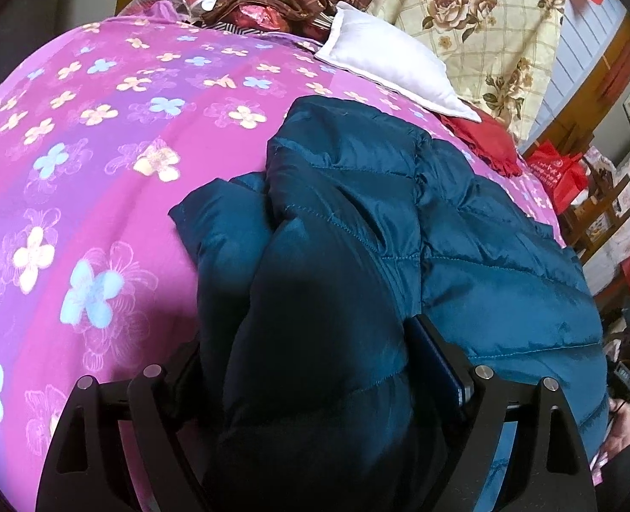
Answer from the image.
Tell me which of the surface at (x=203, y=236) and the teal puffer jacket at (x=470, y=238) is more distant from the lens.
The teal puffer jacket at (x=470, y=238), it's more distant.
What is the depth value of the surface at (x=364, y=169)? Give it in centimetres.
14.5 centimetres or so.
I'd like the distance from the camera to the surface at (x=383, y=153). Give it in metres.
Around 0.150 metres.
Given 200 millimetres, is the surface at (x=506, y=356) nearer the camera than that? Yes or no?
yes
